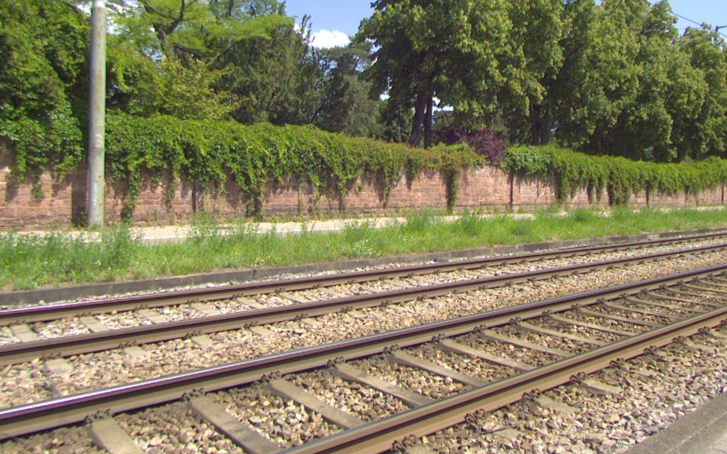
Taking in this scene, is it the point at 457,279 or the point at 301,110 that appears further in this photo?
the point at 301,110

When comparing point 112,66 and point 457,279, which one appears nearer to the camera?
point 457,279

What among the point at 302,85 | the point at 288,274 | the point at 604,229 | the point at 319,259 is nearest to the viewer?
the point at 288,274

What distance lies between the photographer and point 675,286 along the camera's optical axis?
914 cm

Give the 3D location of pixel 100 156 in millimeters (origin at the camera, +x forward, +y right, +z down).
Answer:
(13057, -5868, -1513)

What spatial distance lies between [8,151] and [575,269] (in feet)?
38.2

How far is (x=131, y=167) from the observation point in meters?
13.8

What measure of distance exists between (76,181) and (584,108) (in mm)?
29122

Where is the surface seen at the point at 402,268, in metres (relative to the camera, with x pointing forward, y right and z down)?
(9.87, 0.64, 0.66)

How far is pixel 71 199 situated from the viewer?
13.4 meters

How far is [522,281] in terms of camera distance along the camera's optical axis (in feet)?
30.8

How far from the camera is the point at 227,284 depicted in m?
7.82

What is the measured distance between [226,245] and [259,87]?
1868 centimetres

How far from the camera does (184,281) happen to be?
8230 millimetres

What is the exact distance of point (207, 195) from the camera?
15.5 m

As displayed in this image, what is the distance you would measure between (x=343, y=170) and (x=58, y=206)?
833 cm

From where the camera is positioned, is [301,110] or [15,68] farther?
[301,110]

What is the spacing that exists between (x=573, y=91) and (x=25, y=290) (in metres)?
32.0

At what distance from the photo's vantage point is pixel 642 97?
132 ft

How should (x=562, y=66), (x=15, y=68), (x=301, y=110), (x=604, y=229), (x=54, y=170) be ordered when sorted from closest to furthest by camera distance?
(x=15, y=68) < (x=54, y=170) < (x=604, y=229) < (x=301, y=110) < (x=562, y=66)

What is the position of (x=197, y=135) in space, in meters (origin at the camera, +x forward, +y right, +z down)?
(15.05, -4.28, -2.27)

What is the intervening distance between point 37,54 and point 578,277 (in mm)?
11810

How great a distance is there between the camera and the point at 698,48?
49670 millimetres
